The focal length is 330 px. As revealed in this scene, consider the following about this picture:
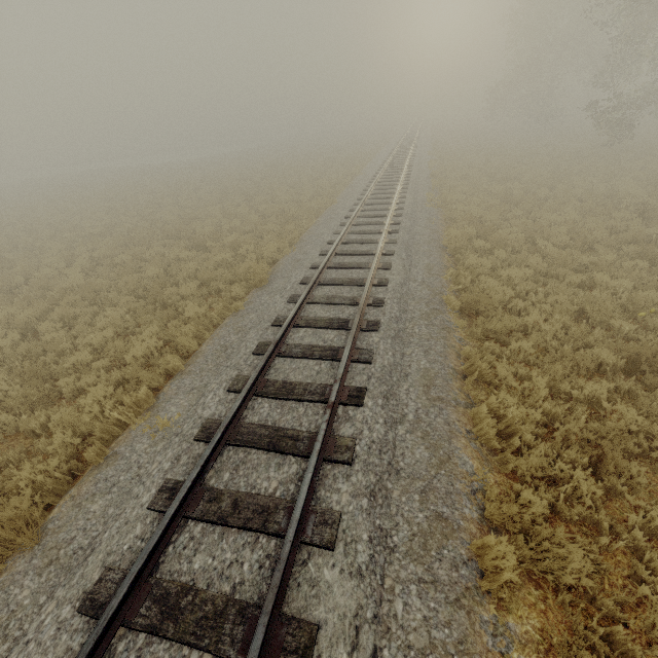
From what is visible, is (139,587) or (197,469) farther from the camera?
(197,469)

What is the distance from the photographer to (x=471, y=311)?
8.16m

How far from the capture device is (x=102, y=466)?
17.0 feet

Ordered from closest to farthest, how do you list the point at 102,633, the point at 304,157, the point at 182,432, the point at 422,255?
the point at 102,633, the point at 182,432, the point at 422,255, the point at 304,157

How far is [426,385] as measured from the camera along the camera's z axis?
5902 mm

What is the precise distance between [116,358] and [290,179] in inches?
841

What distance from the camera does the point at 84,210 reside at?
76.9 ft

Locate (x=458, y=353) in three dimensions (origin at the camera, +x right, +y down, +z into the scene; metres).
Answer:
(2.67, 0.50, 6.80)

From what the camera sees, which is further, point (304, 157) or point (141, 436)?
point (304, 157)

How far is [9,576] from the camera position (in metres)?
3.97

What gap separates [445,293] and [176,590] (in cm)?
797

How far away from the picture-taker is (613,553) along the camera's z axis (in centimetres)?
401

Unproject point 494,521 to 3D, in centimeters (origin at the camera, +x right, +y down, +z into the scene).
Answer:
(206, 240, 410)

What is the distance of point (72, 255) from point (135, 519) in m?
14.8

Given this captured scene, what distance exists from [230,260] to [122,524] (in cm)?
989

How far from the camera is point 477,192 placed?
57.8 ft

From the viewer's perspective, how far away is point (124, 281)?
1199cm

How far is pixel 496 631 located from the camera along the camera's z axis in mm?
3268

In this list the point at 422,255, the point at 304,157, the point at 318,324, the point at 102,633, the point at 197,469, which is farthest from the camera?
the point at 304,157

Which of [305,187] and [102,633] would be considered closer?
[102,633]
